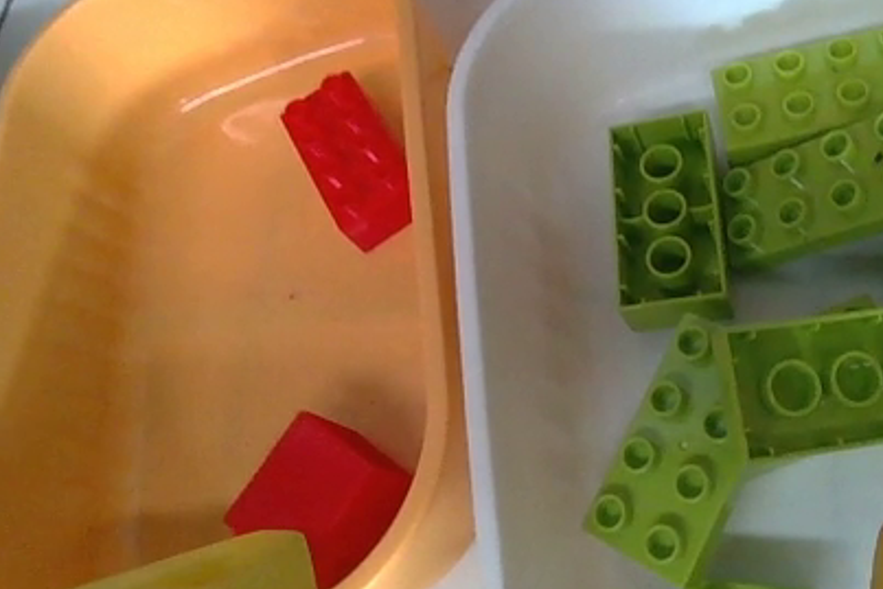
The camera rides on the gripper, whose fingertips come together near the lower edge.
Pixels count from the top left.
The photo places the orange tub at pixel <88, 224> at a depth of 32.4cm.
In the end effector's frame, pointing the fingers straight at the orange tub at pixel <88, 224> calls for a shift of 18.4cm left and 6.2cm down.
